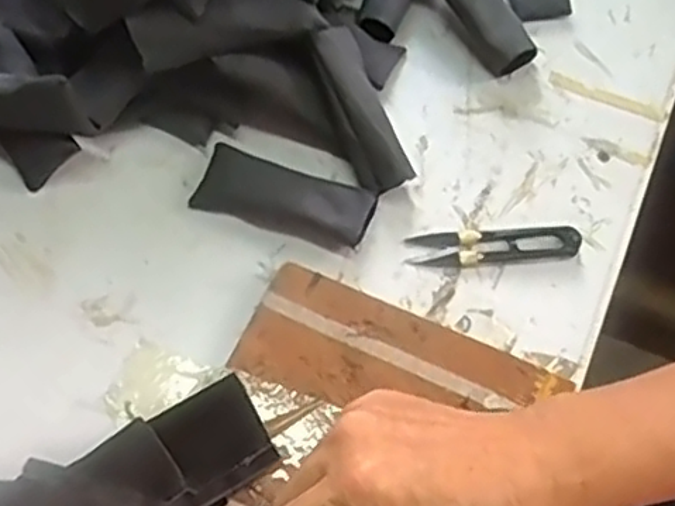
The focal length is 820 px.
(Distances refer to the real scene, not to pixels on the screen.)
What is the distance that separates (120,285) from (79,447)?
0.093 metres

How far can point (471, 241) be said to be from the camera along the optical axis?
1.596 feet

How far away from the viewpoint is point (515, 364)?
445mm

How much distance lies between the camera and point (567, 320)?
1.532 ft

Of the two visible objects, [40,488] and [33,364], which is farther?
[33,364]

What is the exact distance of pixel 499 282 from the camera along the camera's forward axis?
47.9 cm

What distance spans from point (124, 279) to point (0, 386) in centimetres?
8.5

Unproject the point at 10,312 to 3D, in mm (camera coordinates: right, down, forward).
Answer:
(-181, 33, 476)

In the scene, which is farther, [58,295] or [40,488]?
[58,295]

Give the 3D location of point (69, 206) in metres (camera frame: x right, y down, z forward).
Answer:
(-0.158, -0.027, 0.506)

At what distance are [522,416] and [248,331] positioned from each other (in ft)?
0.645

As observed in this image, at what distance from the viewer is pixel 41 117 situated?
481 mm

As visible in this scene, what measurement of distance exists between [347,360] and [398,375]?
29 millimetres

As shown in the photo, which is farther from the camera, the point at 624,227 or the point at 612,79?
the point at 612,79

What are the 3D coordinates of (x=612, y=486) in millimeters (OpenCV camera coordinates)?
(97, 82, 281)

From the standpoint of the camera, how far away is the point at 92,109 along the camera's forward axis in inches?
19.73

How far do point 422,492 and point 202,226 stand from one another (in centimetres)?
27.2

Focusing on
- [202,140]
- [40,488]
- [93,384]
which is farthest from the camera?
[202,140]

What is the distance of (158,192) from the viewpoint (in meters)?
0.507

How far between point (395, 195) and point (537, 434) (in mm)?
242

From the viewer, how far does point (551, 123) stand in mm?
526

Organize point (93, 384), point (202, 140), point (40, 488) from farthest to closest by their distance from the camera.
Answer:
point (202, 140) > point (93, 384) > point (40, 488)

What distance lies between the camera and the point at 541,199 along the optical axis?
50.0cm
